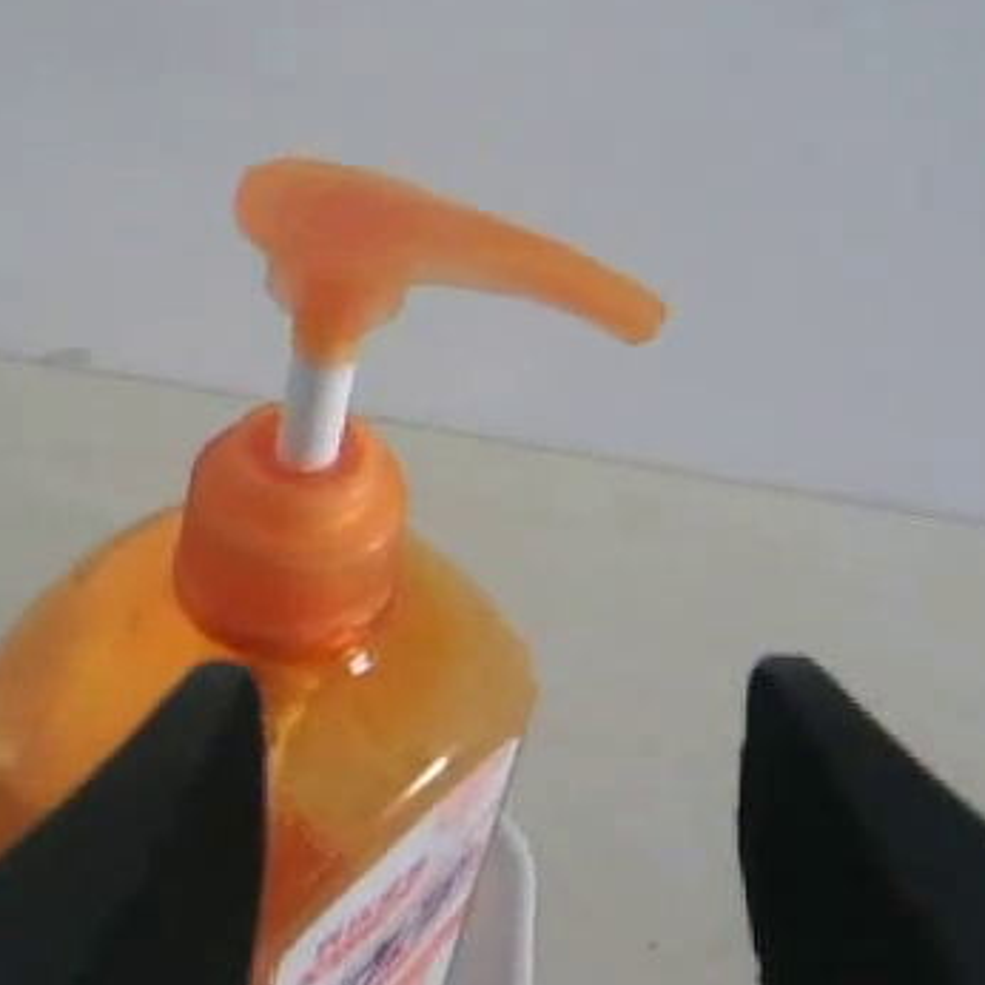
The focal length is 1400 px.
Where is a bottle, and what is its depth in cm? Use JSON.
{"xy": [286, 567], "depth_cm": 21.5}
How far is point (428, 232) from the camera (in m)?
0.198
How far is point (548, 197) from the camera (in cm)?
56.5
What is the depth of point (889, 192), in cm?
55.1
